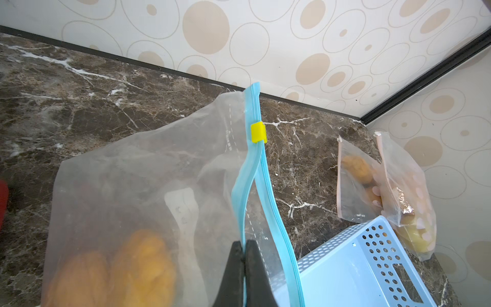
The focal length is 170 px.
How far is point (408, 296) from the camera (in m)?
0.354
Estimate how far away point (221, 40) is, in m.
0.419
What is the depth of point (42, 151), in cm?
25.0
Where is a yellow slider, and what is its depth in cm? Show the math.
Position in the image: (258, 132)
Opposite edges: (258, 122), (259, 141)
Size in pixels = √((259 - 258)² + (141 - 122)²) = 19 px
Physical size ≈ 1.3 cm
Distance from the camera = focal length · physical size / size in pixels = 170 · 1.3 / 19 = 11.6 cm
